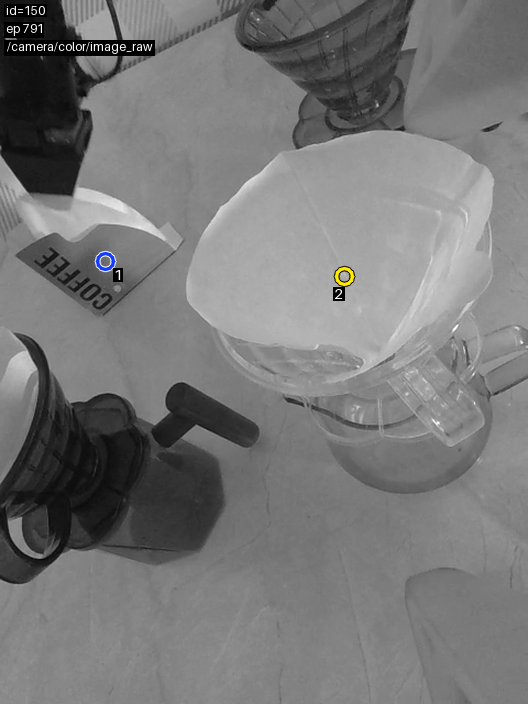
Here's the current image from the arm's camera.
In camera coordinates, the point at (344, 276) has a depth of 14.1cm.
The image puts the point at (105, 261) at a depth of 43.6cm.
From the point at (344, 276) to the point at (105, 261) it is 35.8cm.
